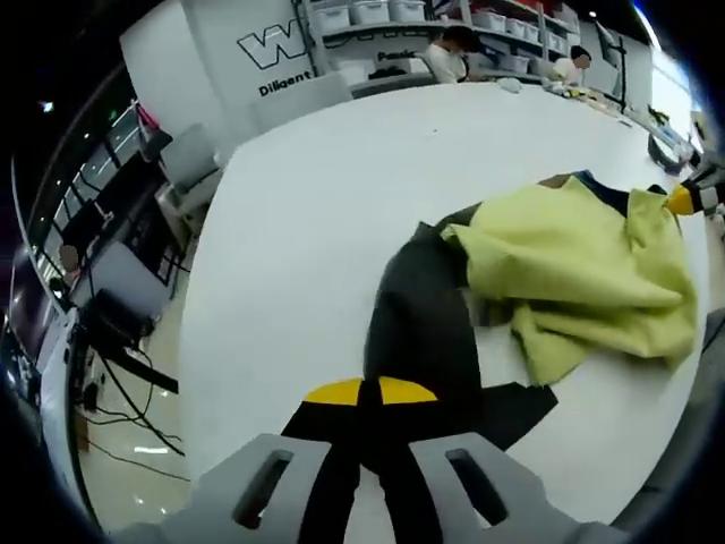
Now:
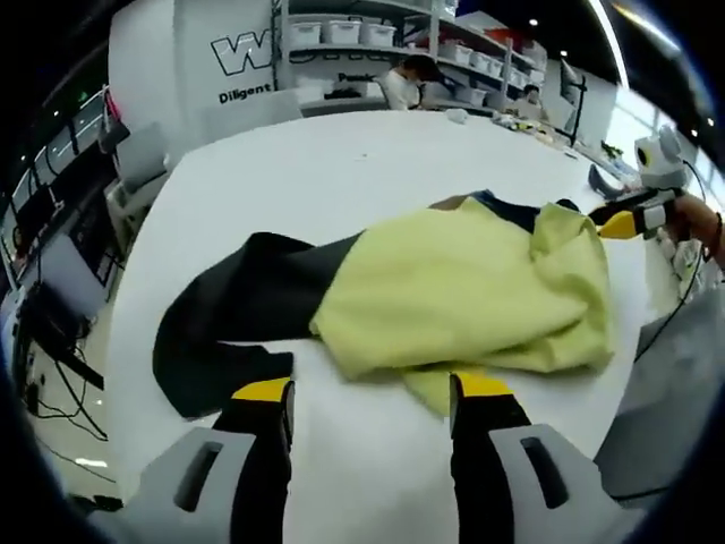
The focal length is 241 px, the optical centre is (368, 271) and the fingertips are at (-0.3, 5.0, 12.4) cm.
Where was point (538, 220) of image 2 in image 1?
[629, 204]
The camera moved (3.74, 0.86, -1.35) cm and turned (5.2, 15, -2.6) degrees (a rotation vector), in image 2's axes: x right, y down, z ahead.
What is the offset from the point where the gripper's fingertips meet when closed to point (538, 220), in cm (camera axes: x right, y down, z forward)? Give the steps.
Same point in image 1: (629, 204)
Lens distortion: too large to triangulate
Estimated depth ≈ 23.8 cm
Right of the camera ≈ 21.0 cm
Down from the camera ≈ -6.3 cm
Offset = (right, down, depth) - fingertips = (21.0, -6.3, 23.8) - (-0.3, 5.0, 12.4) = (21.3, -11.3, 11.4) cm
If I closed now, would that point be between the fingertips? no
